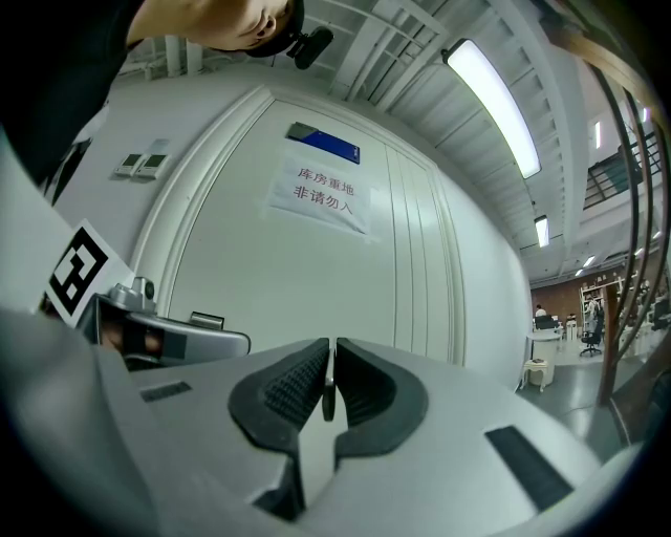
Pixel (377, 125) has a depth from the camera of 27.2 in.
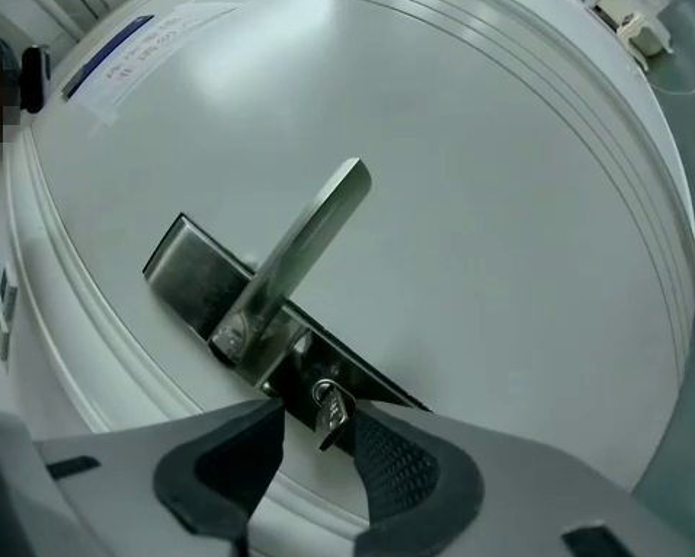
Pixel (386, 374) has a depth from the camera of 6.5 in.
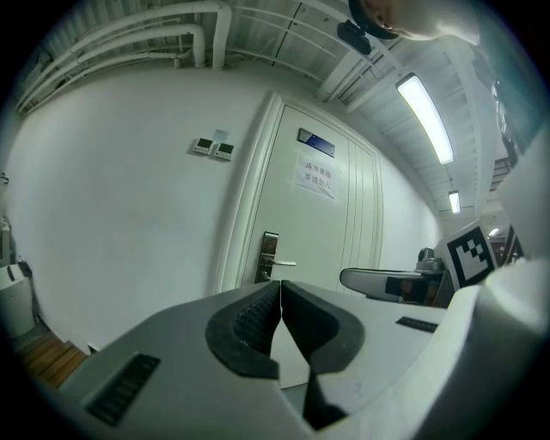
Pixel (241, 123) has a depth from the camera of 24.1 in.
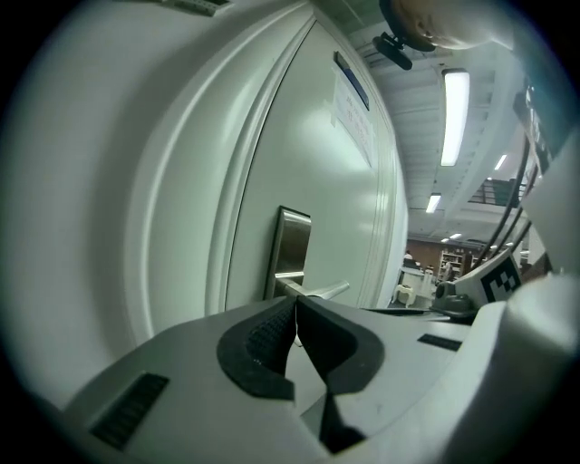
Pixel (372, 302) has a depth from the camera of 30.5 in.
